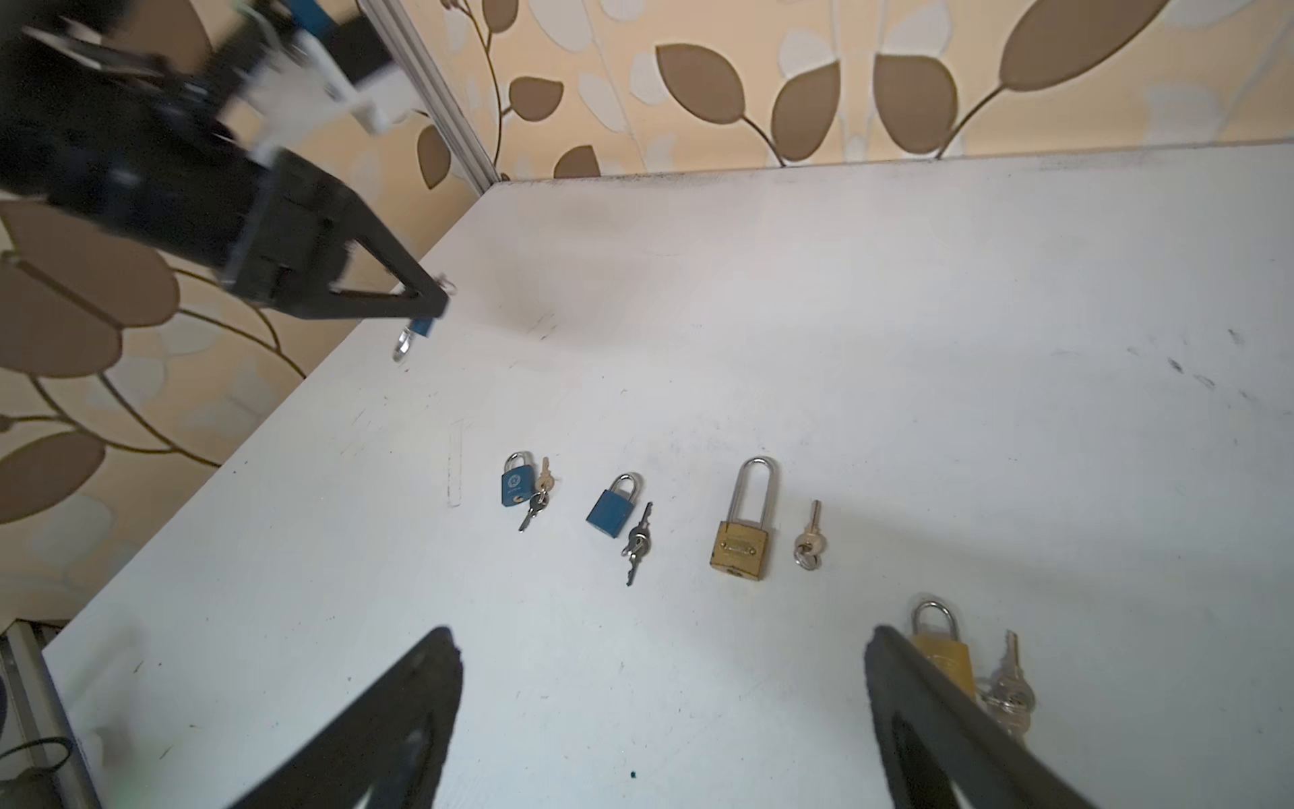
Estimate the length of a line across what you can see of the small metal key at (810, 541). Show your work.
Real span ≈ 3.9 cm
Edges: (804, 568), (820, 502)
Apparent span = √((820 - 804)² + (568 - 502)²) = 68 px
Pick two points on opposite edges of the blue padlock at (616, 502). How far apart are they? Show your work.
Real span ≈ 4.4 cm
Edges: (600, 530), (634, 474)
Apparent span = √((634 - 600)² + (530 - 474)²) = 66 px
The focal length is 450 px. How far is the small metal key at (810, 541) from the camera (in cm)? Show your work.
Distance from the camera = focal length · real span / apparent span = 450 · 3.9 / 68 = 25.8 cm
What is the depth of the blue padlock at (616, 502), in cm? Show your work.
Distance from the camera = focal length · real span / apparent span = 450 · 4.4 / 66 = 30.0 cm
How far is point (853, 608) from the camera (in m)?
0.241
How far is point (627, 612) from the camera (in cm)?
27.5
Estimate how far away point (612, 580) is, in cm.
29.0
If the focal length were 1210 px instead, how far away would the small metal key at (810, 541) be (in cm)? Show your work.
Distance from the camera = focal length · real span / apparent span = 1210 · 3.9 / 68 = 69.4 cm
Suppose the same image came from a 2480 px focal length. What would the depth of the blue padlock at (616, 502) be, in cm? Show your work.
Distance from the camera = focal length · real span / apparent span = 2480 · 4.4 / 66 = 165.3 cm
